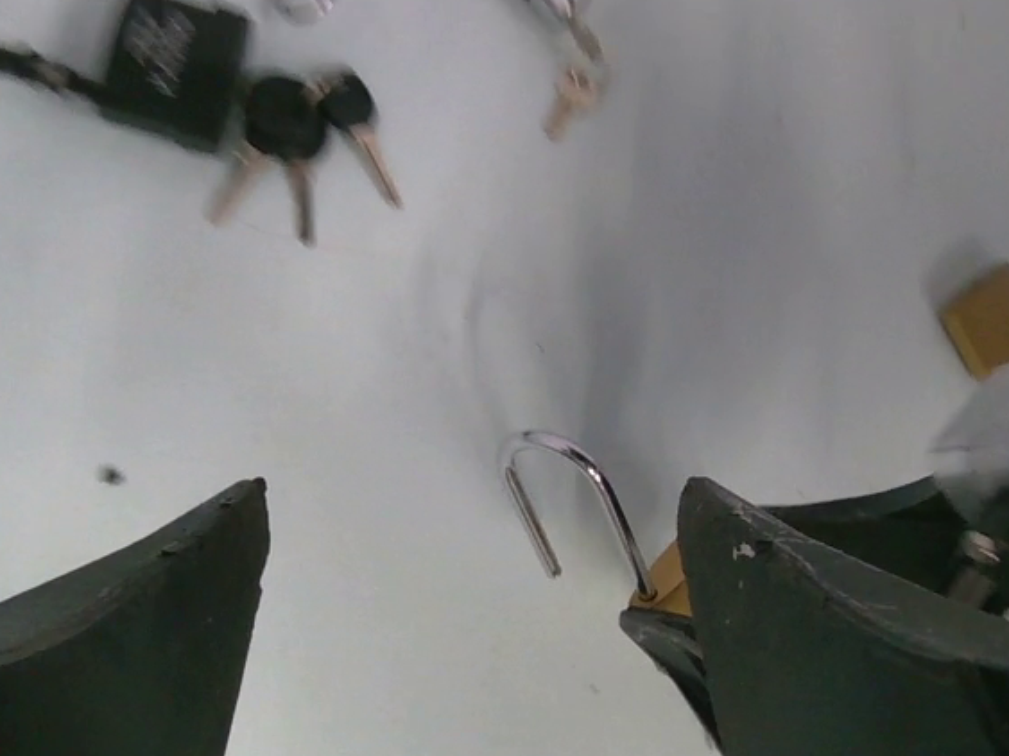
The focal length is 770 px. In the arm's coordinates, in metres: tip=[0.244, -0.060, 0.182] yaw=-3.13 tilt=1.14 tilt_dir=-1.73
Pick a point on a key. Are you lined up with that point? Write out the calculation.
Key: at (577, 90)
Spot straight below the gripper: (328, 547)
Gap right in the image ~ 0.114 m
Gap up in the image ~ 0.226 m
Image right, in the arm's axes = (cos(yaw), sin(yaw)) = (cos(-3.13), sin(-3.13)) = (-1.000, -0.012)
Image up, in the arm's axes = (-sin(yaw), cos(yaw)) = (0.012, -1.000)
Move = gap right * image right + gap up * image up = 0.114 * (-1.000, -0.012) + 0.226 * (0.012, -1.000) = (-0.111, -0.227) m
Target = tip + move = (0.244, -0.060) + (-0.111, -0.227) = (0.133, -0.287) m
Length of the move = sqrt((-0.111)**2 + (-0.227)**2) = 0.253 m
Lined up (within 0.02 m)? 0.253 >= 0.02, so no
